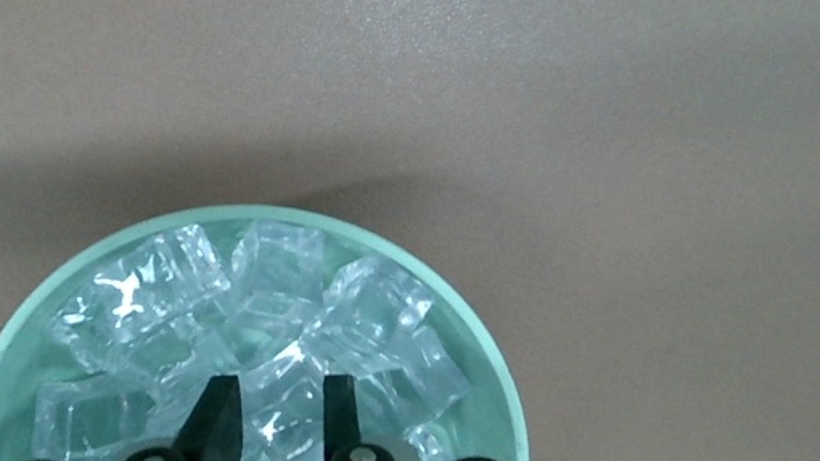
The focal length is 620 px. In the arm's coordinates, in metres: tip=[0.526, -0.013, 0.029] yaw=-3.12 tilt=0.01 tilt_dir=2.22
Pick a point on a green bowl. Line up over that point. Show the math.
Green bowl: pixel (484, 426)
Spot straight below the gripper: (278, 405)
Error right in the image ≈ 0.052 m
Error up in the image ≈ 0.001 m
Image right, in the arm's axes = (cos(yaw), sin(yaw)) = (cos(-3.12), sin(-3.12)) = (-1.000, -0.022)
Image up, in the arm's axes = (-sin(yaw), cos(yaw)) = (0.022, -1.000)
Move = error right × image right + error up × image up = 0.052 × (-1.000, -0.022) + 0.001 × (0.022, -1.000) = (-0.052, -0.002) m
New position = tip + move = (0.526, -0.013) + (-0.052, -0.002) = (0.474, -0.015) m
Length of the move = √((-0.052)² + (-0.002)²) = 0.052 m
Lined up already (within 0.02 m)? 0.052 ≥ 0.02, so no
